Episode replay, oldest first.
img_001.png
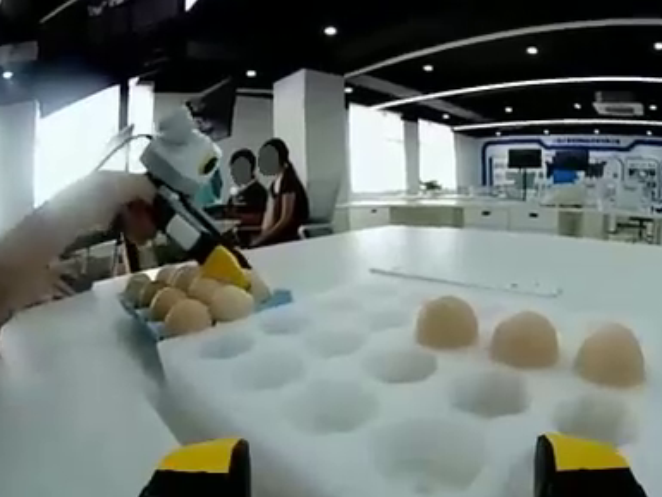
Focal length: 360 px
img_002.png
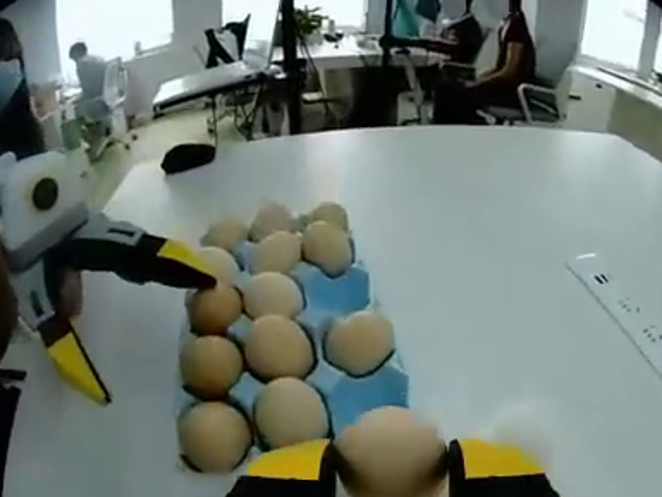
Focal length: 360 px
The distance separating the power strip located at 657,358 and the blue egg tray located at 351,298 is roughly 11.1 inches.
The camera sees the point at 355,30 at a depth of 150.1 inches.
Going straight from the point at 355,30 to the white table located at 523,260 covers 172.3 inches.
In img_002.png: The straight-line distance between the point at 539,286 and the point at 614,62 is 244.6 inches.
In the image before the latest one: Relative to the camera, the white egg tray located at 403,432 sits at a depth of 5.3 inches.
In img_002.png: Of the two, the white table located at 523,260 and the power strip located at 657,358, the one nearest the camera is the power strip.
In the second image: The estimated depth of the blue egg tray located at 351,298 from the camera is 10.7 inches.
